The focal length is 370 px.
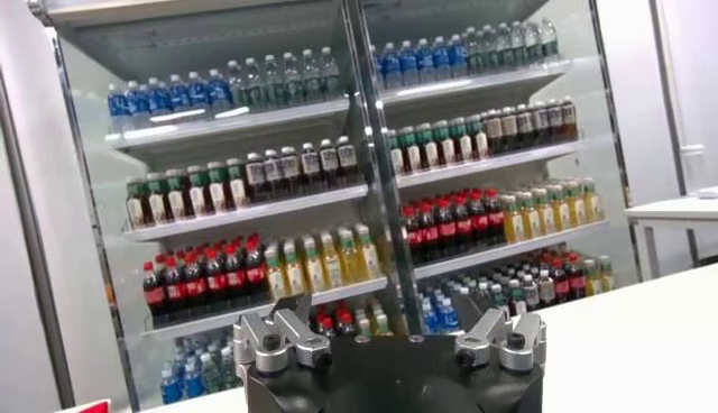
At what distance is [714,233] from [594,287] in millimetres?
1623

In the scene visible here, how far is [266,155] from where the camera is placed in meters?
1.418

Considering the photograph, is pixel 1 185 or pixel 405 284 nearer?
pixel 405 284

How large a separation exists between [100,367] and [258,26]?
5.900 feet

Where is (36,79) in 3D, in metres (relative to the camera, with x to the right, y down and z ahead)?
(-1.589, -0.654, 1.806)

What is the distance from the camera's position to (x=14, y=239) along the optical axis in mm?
1738

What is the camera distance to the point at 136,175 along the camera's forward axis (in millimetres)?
1390

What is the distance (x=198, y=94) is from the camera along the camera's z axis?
4.406 feet

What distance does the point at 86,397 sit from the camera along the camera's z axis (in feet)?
5.986

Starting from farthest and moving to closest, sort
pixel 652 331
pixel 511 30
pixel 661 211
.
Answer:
pixel 511 30 → pixel 661 211 → pixel 652 331

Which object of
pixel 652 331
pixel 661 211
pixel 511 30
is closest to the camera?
pixel 652 331

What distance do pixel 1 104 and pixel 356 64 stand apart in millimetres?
1757

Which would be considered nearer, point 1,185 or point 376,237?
point 376,237

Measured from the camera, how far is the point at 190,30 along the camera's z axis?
1327 millimetres

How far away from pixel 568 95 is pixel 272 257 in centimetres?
141.1

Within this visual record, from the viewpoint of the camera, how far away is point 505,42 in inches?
60.22

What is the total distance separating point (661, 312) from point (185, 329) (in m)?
1.308

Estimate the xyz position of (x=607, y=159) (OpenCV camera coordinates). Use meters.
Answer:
(1.014, -0.213, 1.498)

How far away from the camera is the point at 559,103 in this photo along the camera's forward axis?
5.130ft

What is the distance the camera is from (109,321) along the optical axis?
6.071ft

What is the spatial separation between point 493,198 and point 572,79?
63.6cm

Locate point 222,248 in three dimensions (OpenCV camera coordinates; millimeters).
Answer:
(-516, 137, 1397)
